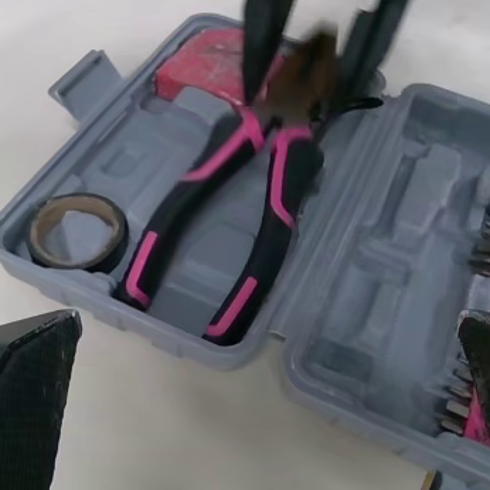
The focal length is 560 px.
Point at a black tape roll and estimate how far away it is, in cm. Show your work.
Location: (85, 203)
Endpoints: (29, 227), (128, 236)
Size in pixels = sqrt((128 - 29)^2 + (236 - 227)^2) = 99 px
True size: about 4.3 cm
Distance = focal length * true size / size in pixels = 560 * 4.3 / 99 = 24.3 cm
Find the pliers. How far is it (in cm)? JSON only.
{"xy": [302, 85], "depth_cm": 23.9}
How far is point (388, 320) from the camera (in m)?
0.229
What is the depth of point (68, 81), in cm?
28.3
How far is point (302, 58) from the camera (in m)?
0.243
